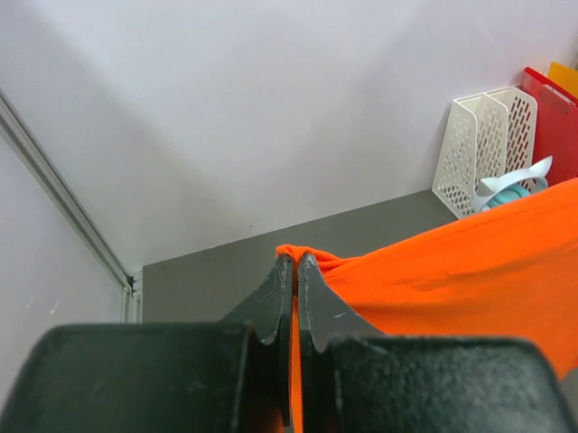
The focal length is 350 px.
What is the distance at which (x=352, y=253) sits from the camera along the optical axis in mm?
862

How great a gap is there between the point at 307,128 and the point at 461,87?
37.1cm

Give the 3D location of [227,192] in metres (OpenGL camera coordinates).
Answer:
(-0.153, 0.056, -0.812)

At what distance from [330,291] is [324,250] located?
77.9cm

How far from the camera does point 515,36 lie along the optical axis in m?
0.750

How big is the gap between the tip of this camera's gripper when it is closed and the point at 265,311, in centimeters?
6.4

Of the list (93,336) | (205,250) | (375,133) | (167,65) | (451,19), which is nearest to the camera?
(93,336)

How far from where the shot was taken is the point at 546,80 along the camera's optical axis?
75.8cm

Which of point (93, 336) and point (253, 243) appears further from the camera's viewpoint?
point (253, 243)

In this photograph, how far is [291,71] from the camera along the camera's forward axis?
2.180 ft

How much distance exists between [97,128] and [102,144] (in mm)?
34

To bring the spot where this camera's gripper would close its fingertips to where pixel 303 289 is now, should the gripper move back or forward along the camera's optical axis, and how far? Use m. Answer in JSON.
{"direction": "back", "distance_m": 0.045}

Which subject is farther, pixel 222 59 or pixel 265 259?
pixel 265 259

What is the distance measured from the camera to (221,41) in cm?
59.4

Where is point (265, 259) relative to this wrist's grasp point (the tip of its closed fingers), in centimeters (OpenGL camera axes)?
(-6.9, -8.5, -72.3)

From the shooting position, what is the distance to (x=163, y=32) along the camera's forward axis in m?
0.562

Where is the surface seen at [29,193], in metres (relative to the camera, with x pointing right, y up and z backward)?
(-0.457, 0.041, -0.603)

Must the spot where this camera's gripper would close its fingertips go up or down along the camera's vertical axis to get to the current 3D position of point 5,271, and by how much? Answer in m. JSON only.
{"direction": "down", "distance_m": 0.060}

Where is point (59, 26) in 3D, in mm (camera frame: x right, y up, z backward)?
(-348, 283, -518)

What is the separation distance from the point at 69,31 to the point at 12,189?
266 millimetres

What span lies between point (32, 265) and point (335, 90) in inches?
24.76

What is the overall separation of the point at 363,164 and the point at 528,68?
432mm

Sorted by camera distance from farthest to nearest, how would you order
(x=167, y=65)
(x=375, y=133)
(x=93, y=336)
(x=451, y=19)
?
(x=375, y=133) → (x=451, y=19) → (x=167, y=65) → (x=93, y=336)

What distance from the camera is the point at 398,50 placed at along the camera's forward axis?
69.6 centimetres

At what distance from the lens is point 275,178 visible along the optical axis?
32.45 inches

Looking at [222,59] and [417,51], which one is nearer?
[222,59]

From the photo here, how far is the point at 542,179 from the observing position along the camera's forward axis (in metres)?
0.758
